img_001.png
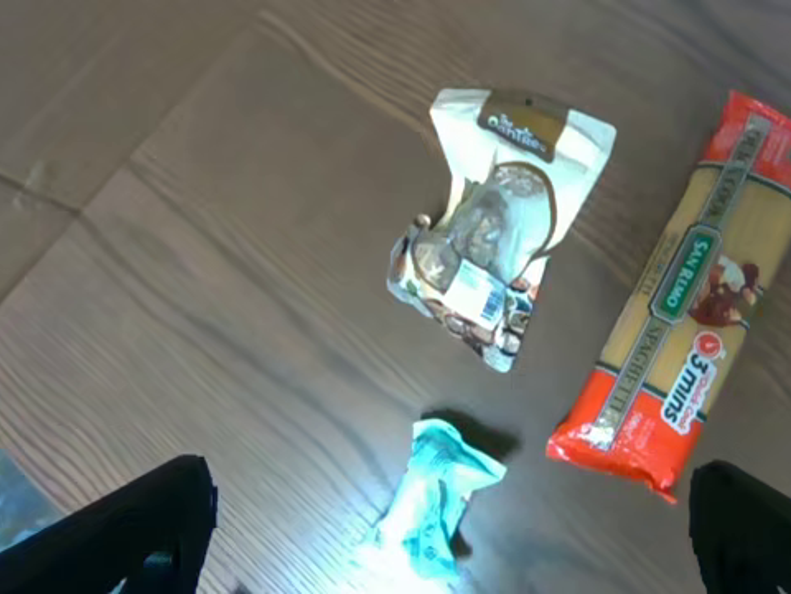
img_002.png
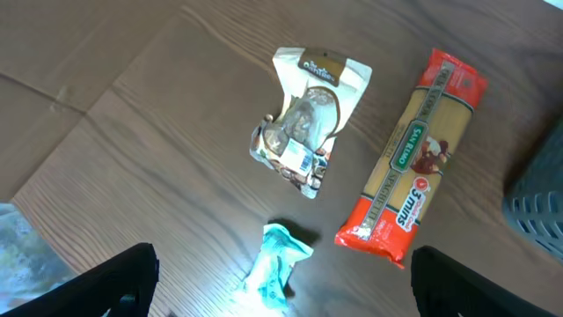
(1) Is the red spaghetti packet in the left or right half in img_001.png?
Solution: right
